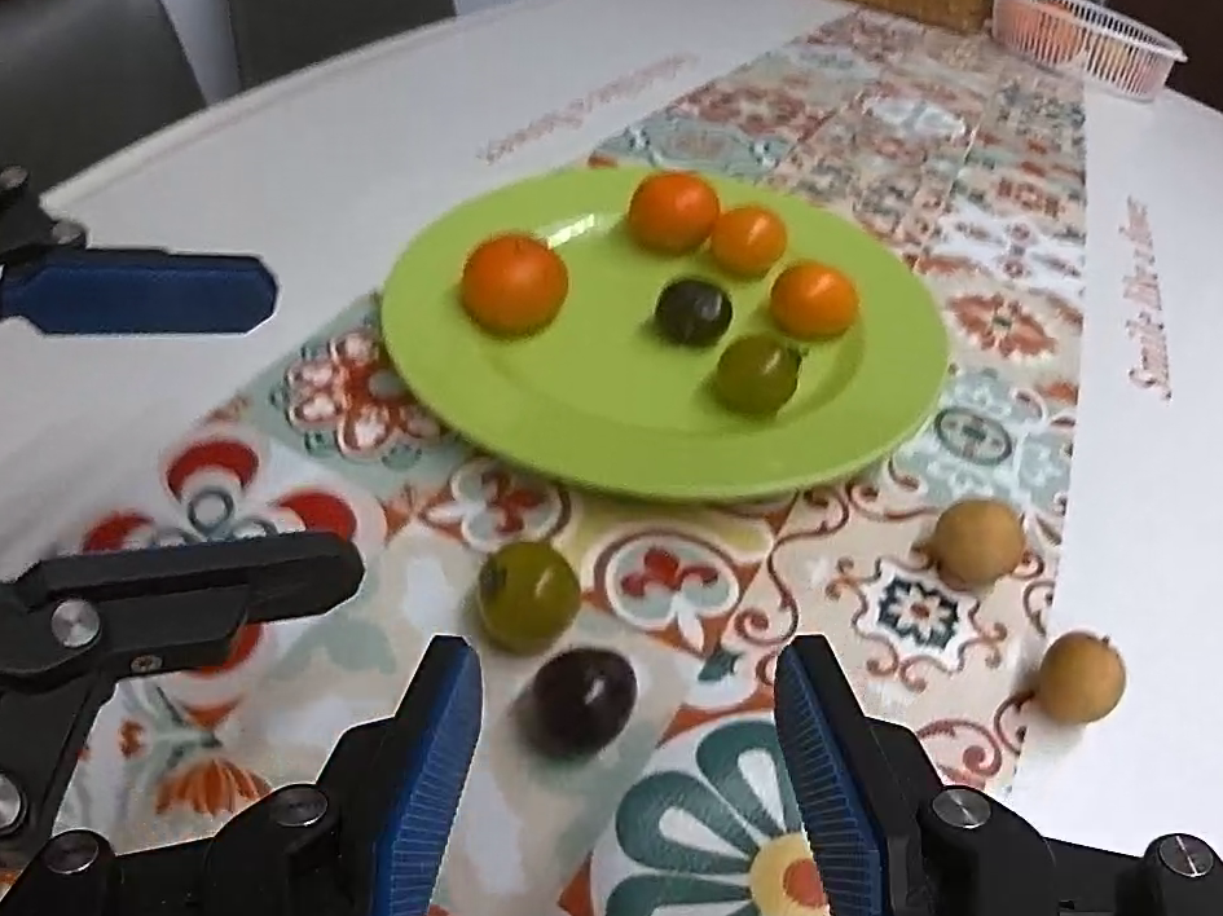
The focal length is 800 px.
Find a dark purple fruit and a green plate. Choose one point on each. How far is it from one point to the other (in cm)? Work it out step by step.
Dark purple fruit: at (584, 695), depth ≈ 17.8 cm
Green plate: at (598, 404), depth ≈ 27.6 cm
Gap across the image ≈ 7.1 cm
Depth gap = 27.6 - 17.8 = 9.8 cm
Distance = √(gap across the image² + depth gap²) = √(7.1² + 9.8²) = 12.1 cm
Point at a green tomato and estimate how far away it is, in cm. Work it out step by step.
Location: (526, 590)
Opposite edges: (528, 542), (528, 652)
Apparent size = 652 - 542 = 110 px
Physical size ≈ 2.8 cm
Distance = focal length · physical size / apparent size = 800 · 2.8 / 110 = 20.4 cm
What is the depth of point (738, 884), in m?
0.164
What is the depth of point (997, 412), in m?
0.296
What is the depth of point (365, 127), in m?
0.473
